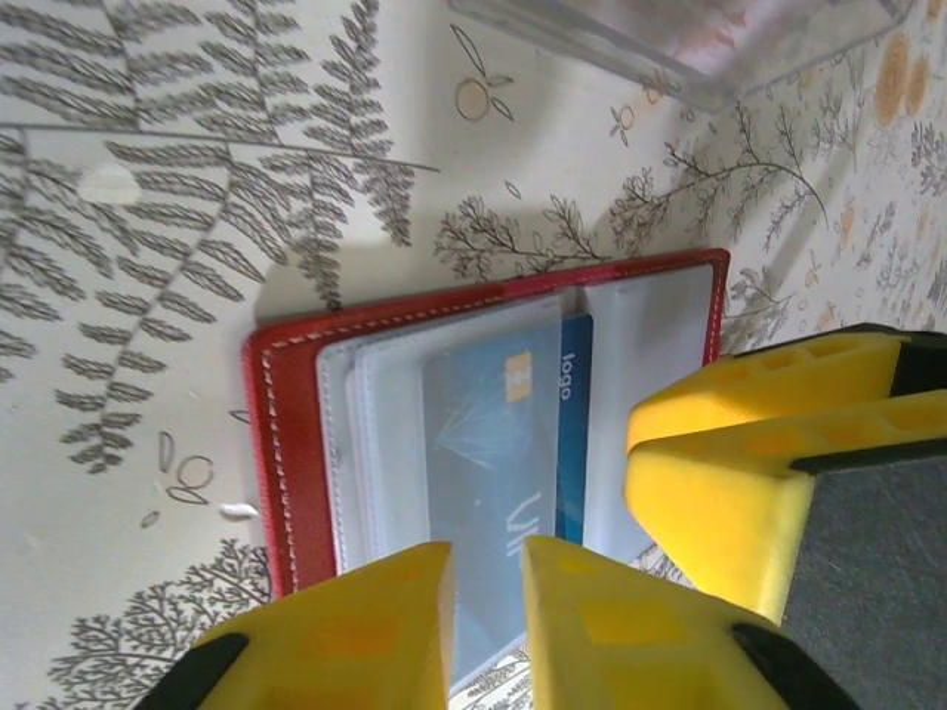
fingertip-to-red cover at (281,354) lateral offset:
left by 1.4 inches
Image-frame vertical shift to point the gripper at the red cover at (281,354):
up
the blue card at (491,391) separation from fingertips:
1.7 inches
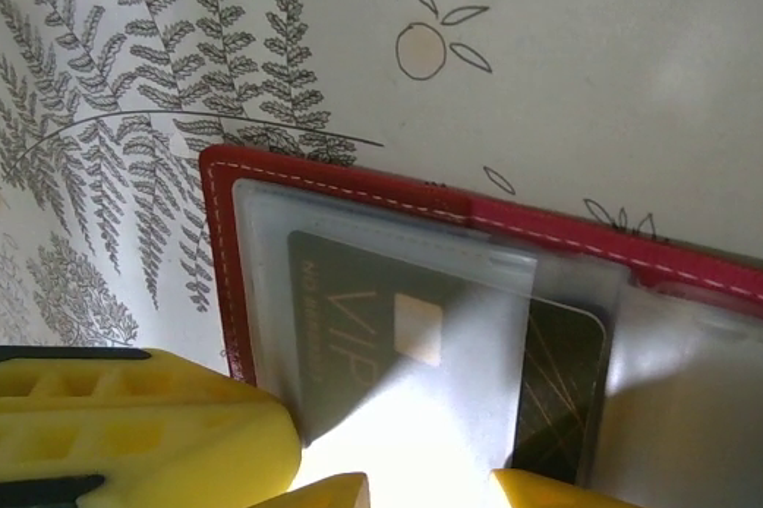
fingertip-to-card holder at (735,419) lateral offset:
right by 1.4 inches
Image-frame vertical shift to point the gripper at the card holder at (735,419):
up
